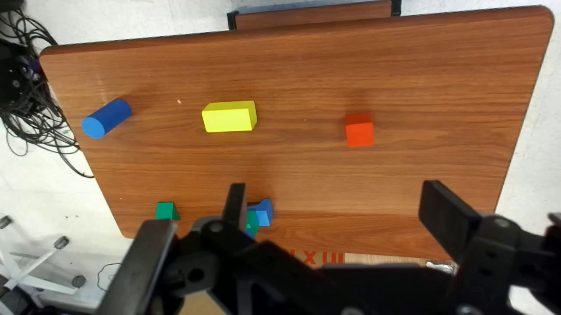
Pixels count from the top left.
The z-distance from the camera to the spot at pixel (549, 61) is 37.3 inches.
From the viewpoint of this photo, the spot at pixel (80, 68) is 16.4 inches away.
Comparing the spot at pixel (370, 115) and the spot at pixel (302, 238), the more distant object is the spot at pixel (302, 238).
